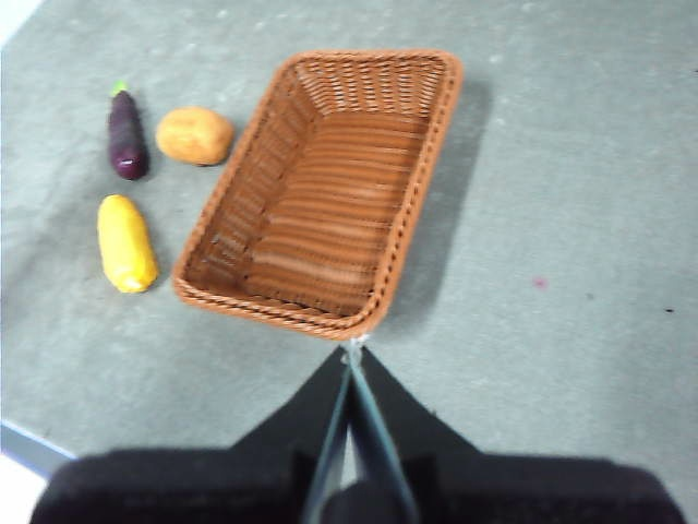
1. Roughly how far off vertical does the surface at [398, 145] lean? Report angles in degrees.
88
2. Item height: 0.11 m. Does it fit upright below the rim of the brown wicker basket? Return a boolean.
False
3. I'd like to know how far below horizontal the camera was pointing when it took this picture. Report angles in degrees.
57
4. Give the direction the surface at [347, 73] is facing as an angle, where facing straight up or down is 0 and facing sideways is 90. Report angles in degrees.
80
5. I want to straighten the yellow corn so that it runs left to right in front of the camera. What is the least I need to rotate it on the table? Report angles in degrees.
66
